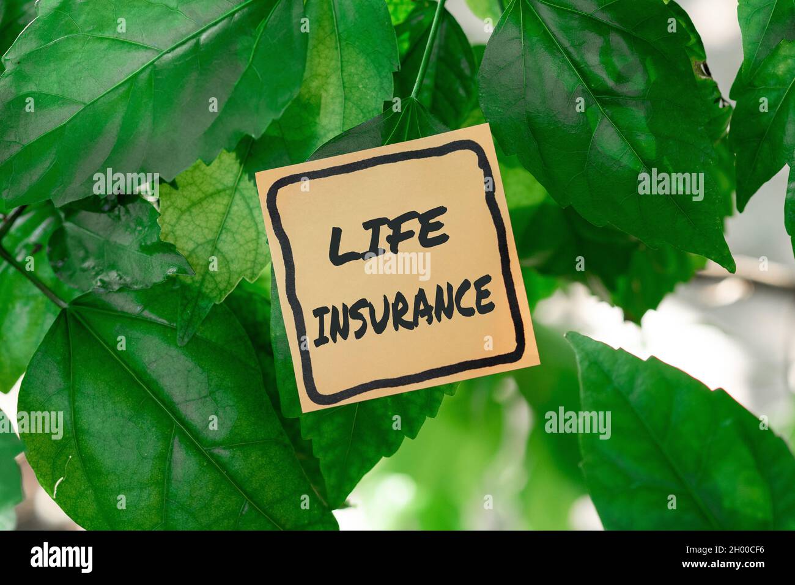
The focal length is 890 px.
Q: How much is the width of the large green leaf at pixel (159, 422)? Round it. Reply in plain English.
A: The width across the large green leaf at pixel (159, 422) works out to 8 centimeters.
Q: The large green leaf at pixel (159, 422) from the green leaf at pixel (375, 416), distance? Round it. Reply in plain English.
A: Measured in 3D, the distance from the large green leaf at pixel (159, 422) to the green leaf at pixel (375, 416) is 7 centimeters.
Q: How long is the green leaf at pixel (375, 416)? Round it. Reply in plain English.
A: Measured along its longest side, the green leaf at pixel (375, 416) is about 12 centimeters.
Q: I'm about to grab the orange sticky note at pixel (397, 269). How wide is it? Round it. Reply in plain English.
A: For the orange sticky note at pixel (397, 269), the width is 8 centimeters.
